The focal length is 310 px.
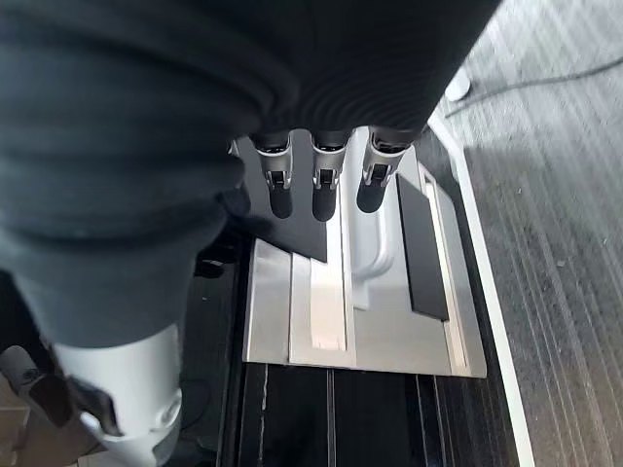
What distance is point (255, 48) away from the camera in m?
0.053

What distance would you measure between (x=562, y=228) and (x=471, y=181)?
0.211 m

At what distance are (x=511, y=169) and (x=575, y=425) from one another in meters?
0.506

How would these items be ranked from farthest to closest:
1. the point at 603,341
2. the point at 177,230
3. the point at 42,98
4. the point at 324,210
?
the point at 603,341, the point at 324,210, the point at 177,230, the point at 42,98

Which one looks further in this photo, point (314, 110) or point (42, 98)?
point (314, 110)

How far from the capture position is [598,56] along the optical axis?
611 mm

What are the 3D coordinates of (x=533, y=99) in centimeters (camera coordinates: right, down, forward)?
(52.9, -33.7, 68.3)

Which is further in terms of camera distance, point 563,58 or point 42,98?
point 563,58

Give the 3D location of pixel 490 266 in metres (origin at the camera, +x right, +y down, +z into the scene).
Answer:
(0.402, 0.034, 0.641)

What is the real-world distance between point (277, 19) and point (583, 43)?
3.078ft

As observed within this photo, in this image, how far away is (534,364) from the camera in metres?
0.569

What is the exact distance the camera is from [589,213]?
1.854ft

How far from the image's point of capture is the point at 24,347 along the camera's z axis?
0.329 feet

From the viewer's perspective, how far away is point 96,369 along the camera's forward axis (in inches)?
2.49

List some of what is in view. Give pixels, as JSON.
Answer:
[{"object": "silver inner panel", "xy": [360, 311]}]

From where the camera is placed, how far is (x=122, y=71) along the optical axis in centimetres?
4.3

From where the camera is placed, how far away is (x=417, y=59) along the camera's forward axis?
0.064 m

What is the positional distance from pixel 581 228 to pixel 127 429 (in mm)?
760
